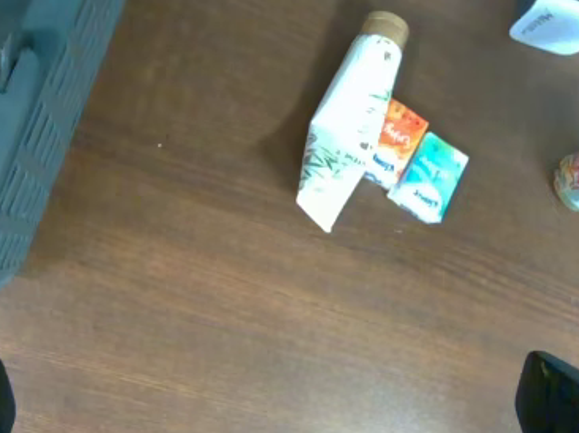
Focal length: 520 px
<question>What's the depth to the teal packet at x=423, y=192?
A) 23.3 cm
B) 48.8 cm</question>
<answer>B</answer>
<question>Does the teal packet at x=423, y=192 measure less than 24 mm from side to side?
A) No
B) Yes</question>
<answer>A</answer>
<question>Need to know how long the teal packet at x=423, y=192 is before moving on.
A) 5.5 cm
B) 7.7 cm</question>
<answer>B</answer>
